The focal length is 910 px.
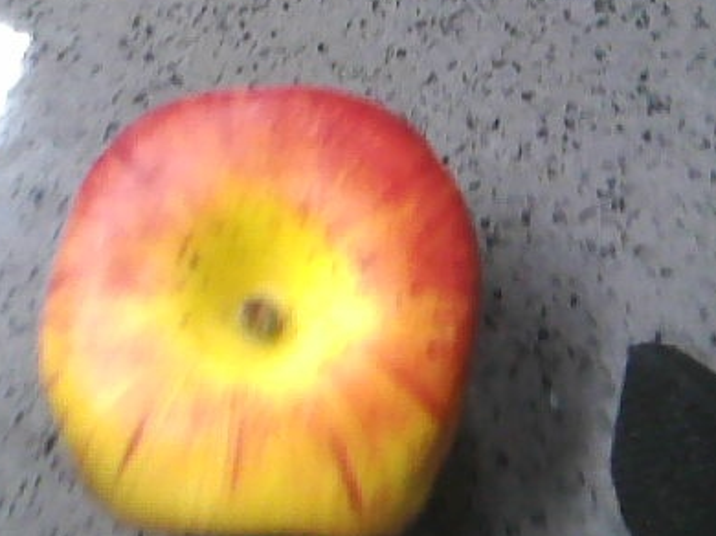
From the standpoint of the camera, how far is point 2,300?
0.185m

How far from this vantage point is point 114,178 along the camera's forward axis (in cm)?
12.8

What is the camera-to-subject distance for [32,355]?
0.184 meters

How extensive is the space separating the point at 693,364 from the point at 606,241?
8.0cm

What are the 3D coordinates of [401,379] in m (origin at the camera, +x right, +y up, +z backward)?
(0.006, -0.015, -0.123)

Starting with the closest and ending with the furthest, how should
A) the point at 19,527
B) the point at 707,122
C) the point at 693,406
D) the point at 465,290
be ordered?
the point at 693,406, the point at 465,290, the point at 19,527, the point at 707,122

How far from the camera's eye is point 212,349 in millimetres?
121

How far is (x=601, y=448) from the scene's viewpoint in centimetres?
18.5

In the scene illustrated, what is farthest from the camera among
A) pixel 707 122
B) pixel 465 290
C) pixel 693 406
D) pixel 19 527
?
pixel 707 122

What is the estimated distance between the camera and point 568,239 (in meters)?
0.193

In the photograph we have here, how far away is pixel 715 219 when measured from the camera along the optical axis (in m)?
0.195

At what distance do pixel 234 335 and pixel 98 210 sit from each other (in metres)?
0.027

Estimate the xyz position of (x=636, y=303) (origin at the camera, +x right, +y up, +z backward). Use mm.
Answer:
(57, -7, -191)

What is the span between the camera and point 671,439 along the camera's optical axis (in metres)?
0.111

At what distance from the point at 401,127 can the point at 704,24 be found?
0.346 ft

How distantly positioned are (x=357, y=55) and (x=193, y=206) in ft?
0.280

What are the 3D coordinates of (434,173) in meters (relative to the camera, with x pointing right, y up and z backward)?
(0.011, 0.014, -0.130)

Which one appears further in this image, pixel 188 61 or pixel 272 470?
pixel 188 61

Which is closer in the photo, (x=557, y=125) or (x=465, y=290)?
(x=465, y=290)

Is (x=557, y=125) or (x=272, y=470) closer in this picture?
(x=272, y=470)

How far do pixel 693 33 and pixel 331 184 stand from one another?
11.7cm

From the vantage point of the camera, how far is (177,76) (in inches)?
7.67
